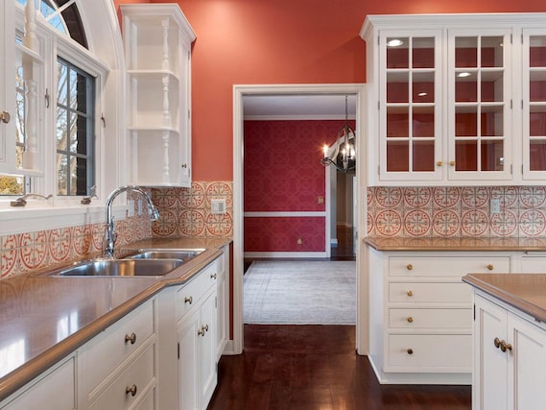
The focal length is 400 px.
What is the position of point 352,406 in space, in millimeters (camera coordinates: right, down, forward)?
(461, 1165, 2285)

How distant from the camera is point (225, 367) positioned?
2835 millimetres

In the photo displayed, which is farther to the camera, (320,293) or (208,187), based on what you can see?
(320,293)

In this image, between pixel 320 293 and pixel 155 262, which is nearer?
pixel 155 262

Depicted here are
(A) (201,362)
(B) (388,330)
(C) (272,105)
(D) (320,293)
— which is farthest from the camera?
(C) (272,105)

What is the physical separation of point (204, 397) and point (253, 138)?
18.9 ft

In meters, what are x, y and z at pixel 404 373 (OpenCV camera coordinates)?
(0.85, 1.09, 2.54)

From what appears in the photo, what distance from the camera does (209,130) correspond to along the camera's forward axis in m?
3.11

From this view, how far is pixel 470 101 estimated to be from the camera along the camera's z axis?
270 cm

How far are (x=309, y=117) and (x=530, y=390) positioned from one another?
21.5ft

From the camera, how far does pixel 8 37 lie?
110 centimetres

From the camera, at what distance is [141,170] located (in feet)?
8.90

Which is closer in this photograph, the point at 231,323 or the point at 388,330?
the point at 388,330

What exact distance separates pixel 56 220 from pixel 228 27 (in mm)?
2019

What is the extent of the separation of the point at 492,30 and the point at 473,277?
6.46ft

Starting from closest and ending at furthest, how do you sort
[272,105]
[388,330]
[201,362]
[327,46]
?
[201,362]
[388,330]
[327,46]
[272,105]

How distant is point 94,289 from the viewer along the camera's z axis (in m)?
1.32

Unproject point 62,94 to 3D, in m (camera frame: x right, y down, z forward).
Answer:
(-1.11, -0.59, 2.14)

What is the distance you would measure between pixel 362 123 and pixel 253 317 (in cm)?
213

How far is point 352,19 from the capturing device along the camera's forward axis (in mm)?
3043

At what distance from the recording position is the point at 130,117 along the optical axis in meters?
2.64

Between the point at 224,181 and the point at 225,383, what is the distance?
1439 millimetres

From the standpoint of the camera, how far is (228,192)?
3.11 meters
